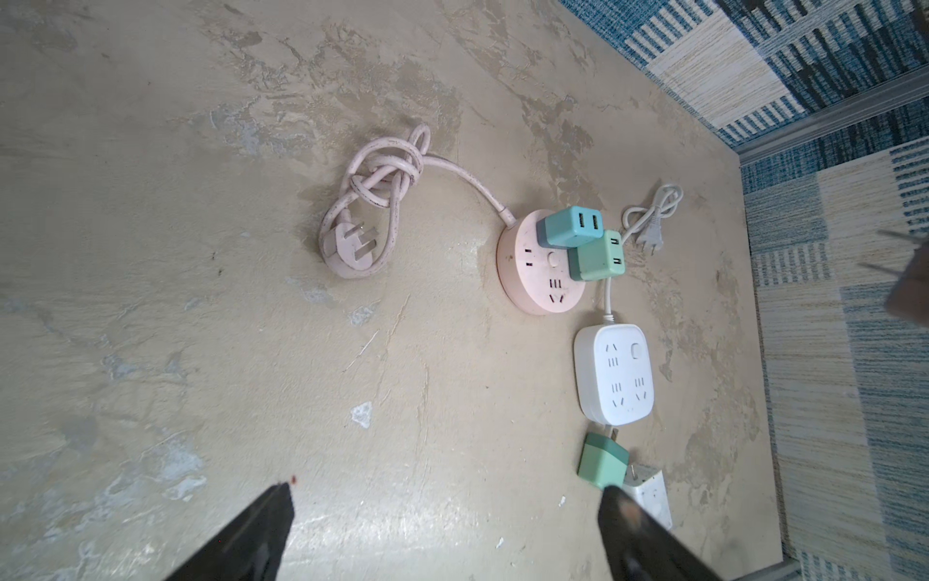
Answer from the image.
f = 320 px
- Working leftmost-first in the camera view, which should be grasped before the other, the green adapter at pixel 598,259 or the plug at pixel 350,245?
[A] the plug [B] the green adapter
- A
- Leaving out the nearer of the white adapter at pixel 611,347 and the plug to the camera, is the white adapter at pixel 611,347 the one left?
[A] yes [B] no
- A
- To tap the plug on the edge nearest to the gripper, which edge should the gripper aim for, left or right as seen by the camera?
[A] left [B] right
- B
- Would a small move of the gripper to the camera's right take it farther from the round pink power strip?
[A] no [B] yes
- A
